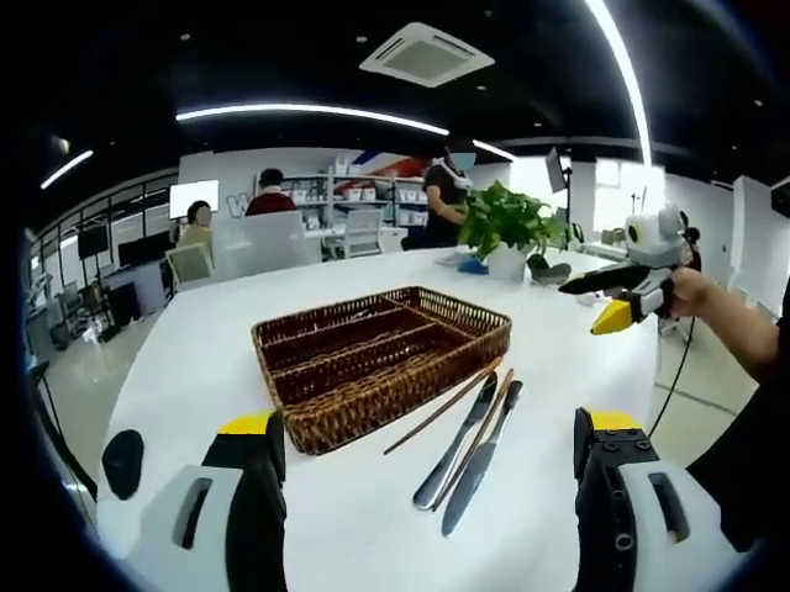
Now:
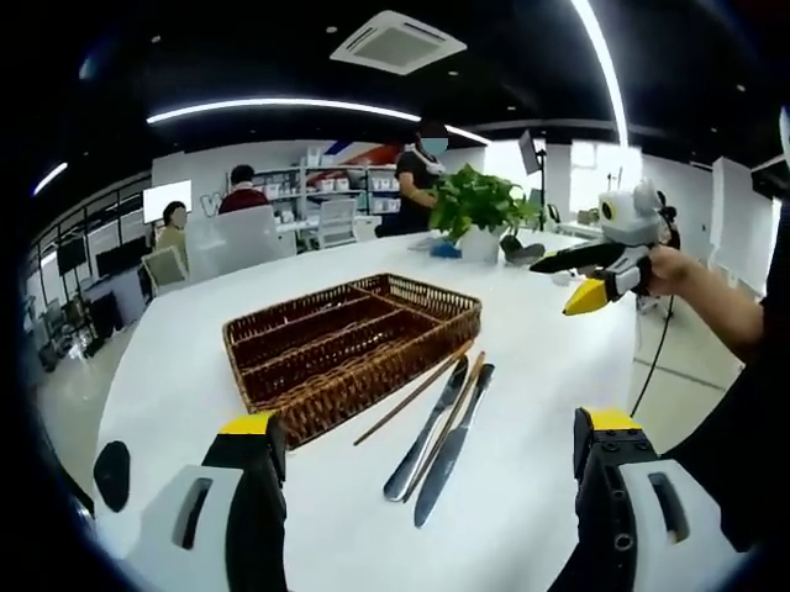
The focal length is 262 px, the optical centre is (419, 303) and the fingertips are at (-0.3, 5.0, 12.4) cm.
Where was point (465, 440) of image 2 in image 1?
[494, 455]
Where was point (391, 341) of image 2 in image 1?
[422, 353]
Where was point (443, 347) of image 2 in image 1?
[474, 362]
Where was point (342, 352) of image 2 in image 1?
[374, 361]
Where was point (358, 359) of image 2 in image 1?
[390, 369]
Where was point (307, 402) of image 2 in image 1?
[342, 409]
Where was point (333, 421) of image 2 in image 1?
[364, 429]
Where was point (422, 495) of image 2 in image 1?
[450, 505]
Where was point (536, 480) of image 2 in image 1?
[558, 495]
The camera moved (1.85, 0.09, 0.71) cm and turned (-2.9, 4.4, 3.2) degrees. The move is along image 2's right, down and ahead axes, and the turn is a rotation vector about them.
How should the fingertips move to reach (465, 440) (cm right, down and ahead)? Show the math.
In image 1: (494, 455)
Lens distortion: too large to triangulate
Depth: about 21.9 cm
Right of the camera: about 4.3 cm
Down from the camera: about 12.9 cm
From the fingertips = (right, down, depth) - fingertips = (4.3, 12.9, 21.9) - (-0.3, 5.0, 12.4) = (4.6, 7.9, 9.5) cm
Between the fingers? no
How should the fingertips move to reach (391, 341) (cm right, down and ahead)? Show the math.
In image 1: (422, 353)
Lens distortion: small
Corrected for the turn = (422, 353) rotated by (2.9, -4.4, -3.2) degrees = (404, 340)
Shift in x = 404 - 391 = 13 px
Pixels from centre = 404 - 419 = -15 px
Depth = (focal length * move right - pixels from centre * move ahead) / shift = (262 * 1.85 - (-15) * 0.71) / 13 = (484.7 - (-10.65)) / 13 = 495.35 / 13 = 38.1 cm
Right of the camera = (x - centre x) * depth / focal length = (391 - 419) * 38.1 / 262 = -4.1 cm
Down from the camera = (y - centre y) * depth / focal length = (341 - 303) * 38.1 / 262 = 5.5 cm
From the fingertips = (right, down, depth) - fingertips = (-4.1, 5.5, 38.1) - (-0.3, 5.0, 12.4) = (-3.8, 0.5, 25.7) cm
Between the fingers? no
